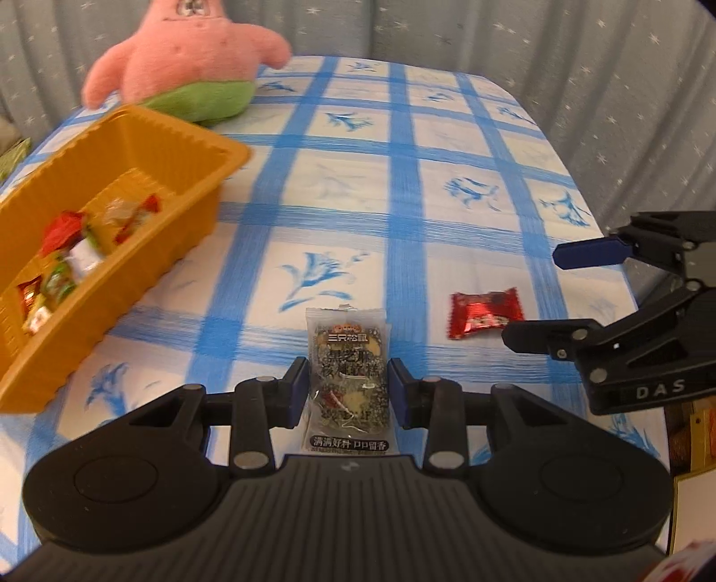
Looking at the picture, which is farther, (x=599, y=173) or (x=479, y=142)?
(x=599, y=173)

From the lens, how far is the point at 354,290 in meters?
0.23

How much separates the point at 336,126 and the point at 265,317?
0.799 ft

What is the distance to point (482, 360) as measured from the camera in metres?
0.20

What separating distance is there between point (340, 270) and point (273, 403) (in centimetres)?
14.6

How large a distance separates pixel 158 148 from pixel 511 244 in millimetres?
322

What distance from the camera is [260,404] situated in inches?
3.29

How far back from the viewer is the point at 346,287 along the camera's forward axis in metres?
0.23

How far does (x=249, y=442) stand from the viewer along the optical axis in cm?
6.6

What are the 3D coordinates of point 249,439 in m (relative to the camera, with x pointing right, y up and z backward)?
(-0.022, -0.035, -0.067)

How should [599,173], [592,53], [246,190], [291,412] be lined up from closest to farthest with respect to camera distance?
[291,412], [246,190], [592,53], [599,173]

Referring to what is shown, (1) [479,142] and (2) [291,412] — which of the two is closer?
(2) [291,412]

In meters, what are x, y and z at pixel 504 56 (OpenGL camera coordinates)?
(0.306, 0.448, -0.495)

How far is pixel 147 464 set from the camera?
52mm

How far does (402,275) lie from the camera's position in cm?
23.3

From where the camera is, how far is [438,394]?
90 millimetres

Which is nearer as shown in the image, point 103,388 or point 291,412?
point 291,412

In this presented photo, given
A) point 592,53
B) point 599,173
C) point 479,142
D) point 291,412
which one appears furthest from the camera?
point 599,173

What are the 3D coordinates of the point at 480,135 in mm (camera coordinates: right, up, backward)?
(160, 180, -358)

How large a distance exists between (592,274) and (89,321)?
1.285ft

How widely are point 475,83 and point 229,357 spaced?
57.5cm

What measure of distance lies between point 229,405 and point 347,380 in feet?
0.23

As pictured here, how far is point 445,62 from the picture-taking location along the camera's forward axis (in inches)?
21.54
